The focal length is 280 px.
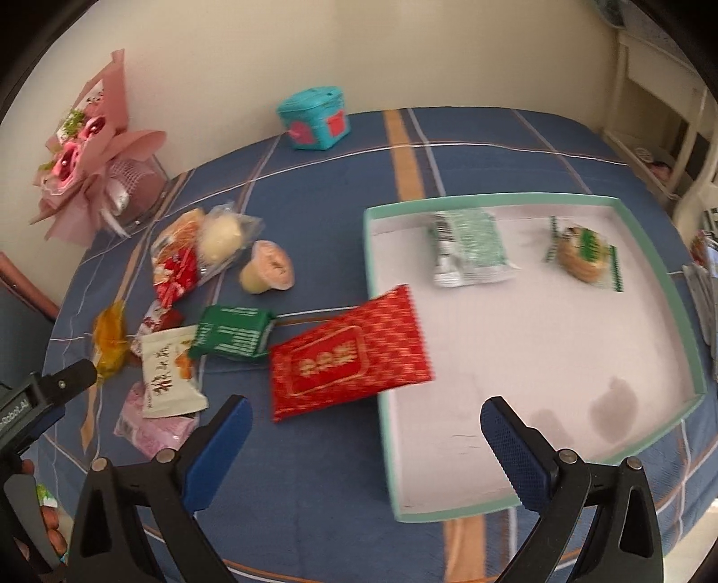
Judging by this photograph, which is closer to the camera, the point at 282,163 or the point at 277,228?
the point at 277,228

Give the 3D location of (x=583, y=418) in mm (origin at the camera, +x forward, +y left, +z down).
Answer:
(137, -153, 71)

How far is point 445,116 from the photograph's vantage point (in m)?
0.341

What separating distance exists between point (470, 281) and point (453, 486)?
0.472ft

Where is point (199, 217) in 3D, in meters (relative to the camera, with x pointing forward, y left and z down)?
(0.281, 0.202, -0.122)

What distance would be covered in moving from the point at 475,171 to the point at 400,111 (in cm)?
22.4

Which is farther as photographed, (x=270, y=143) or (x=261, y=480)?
(x=270, y=143)

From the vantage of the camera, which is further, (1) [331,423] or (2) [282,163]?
(2) [282,163]

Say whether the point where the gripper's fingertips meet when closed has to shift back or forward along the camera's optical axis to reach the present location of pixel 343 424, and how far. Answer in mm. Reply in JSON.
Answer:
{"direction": "forward", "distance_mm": 43}

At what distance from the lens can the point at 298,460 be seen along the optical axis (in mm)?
165

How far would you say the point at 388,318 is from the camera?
155 mm

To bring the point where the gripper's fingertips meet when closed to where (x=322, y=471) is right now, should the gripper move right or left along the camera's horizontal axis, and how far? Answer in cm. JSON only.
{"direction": "left", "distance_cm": 2.8}

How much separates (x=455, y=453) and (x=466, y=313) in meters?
0.097

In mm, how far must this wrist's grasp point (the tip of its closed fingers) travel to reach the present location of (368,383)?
16

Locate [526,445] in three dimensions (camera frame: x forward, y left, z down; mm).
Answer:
(67, -50, 40)

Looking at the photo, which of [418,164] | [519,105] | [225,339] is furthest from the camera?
[519,105]

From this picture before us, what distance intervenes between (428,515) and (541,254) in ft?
0.708

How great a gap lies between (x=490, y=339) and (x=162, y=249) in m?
0.357

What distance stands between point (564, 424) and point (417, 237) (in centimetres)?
18.9

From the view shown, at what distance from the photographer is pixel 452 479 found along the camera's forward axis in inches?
5.58

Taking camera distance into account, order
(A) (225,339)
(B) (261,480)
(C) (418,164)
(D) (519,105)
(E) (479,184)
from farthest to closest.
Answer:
(D) (519,105)
(C) (418,164)
(E) (479,184)
(A) (225,339)
(B) (261,480)

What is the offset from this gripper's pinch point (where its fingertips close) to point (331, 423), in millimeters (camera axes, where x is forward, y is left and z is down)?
(45, 23, 35)

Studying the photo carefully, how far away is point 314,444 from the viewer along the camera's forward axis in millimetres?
169

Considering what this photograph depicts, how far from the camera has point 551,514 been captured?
1.58 inches

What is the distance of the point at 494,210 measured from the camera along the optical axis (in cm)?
21.5

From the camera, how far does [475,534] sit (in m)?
0.121

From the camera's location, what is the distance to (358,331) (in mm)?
160
